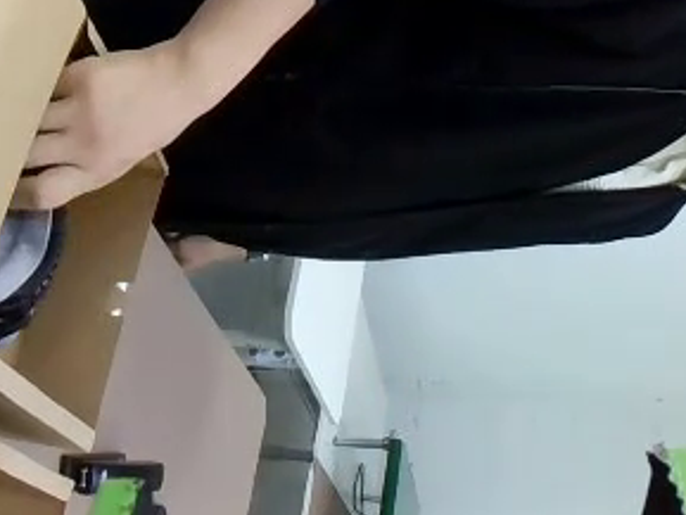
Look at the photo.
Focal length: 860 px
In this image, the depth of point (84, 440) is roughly 56.1 cm.
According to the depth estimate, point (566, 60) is 70.7 cm from the camera.
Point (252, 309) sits 161.6 cm from the camera.
